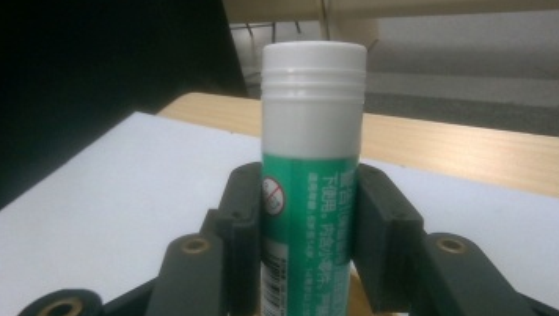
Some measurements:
**Estimate depth: point (398, 126). Tell me briefly.**
Approximately 0.371 meters.

**Which lies at a shorter distance from the camera: point (36, 164) or point (84, 277)? Tell me briefly.**
Going with point (84, 277).

**Assess if point (449, 162) is at a larger distance from the camera than point (54, 209). True or false?**
false

**Camera-to-point (68, 195) range? Tell me briefly.**
Around 0.380 meters.

**What depth does the camera see point (330, 238) at? Tell me briefly.**
Roughly 0.080 meters from the viewpoint.

